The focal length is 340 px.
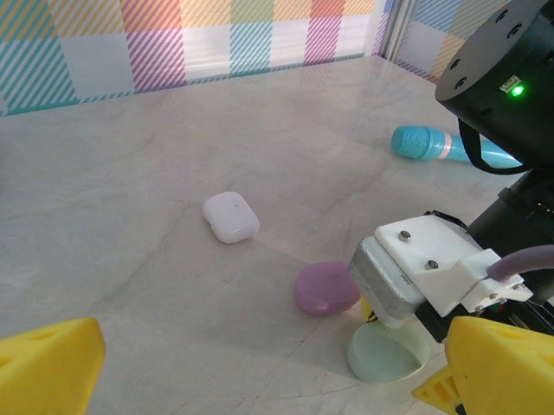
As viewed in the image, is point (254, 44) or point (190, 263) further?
point (254, 44)

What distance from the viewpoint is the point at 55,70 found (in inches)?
18.73

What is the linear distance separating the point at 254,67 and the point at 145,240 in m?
0.461

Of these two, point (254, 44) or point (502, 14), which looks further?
point (254, 44)

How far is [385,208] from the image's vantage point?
392 mm

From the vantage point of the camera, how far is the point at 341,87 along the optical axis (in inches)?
24.71

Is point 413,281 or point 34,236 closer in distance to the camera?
point 413,281

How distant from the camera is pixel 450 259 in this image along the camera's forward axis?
0.162m

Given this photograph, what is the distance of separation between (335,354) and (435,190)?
26.7cm

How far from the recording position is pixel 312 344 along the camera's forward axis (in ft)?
0.870

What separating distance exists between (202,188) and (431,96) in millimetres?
503

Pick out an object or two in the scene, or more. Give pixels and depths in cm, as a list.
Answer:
- white case (230, 216): 32.7 cm

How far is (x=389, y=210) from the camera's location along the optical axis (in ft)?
1.284

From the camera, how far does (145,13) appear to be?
495mm

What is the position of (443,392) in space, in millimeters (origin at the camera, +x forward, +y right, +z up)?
(207, 106, -113)

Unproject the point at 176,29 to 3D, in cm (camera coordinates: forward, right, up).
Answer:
(53.2, -15.1, 28.3)

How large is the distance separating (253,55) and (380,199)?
398 mm

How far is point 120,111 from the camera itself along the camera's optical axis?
48.5cm
